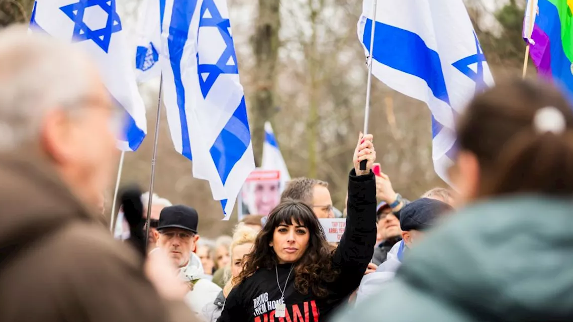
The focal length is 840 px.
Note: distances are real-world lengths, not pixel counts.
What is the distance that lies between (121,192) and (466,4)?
12.6m

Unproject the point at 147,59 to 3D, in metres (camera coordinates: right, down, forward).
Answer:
(-1.10, -0.80, 6.63)

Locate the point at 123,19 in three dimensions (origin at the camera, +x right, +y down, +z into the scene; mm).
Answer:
(-2588, -2241, 13375)

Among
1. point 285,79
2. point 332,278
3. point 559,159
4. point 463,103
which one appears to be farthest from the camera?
point 285,79

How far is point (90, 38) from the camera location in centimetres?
624

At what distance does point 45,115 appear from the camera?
1.77 m

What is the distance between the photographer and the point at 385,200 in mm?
6847

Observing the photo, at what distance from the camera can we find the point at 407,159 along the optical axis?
2632 cm

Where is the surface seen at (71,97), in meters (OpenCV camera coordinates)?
(-0.46, -0.14, 1.80)

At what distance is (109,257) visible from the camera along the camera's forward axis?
5.39 ft

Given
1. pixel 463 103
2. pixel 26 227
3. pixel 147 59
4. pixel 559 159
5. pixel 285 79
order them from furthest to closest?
pixel 285 79, pixel 147 59, pixel 463 103, pixel 559 159, pixel 26 227

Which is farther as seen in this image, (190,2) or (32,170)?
(190,2)

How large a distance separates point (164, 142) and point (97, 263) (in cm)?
3118

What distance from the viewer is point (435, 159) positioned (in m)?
5.27

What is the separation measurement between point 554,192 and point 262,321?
2.83 meters

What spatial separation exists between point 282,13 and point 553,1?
12.2m

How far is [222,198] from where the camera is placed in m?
6.13

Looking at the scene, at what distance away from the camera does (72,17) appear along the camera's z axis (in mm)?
6211

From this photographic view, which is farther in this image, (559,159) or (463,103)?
(463,103)

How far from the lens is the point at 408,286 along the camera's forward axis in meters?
1.90

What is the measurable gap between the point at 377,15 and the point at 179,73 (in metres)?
1.58

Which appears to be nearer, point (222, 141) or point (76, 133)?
point (76, 133)

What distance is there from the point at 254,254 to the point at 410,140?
70.2ft
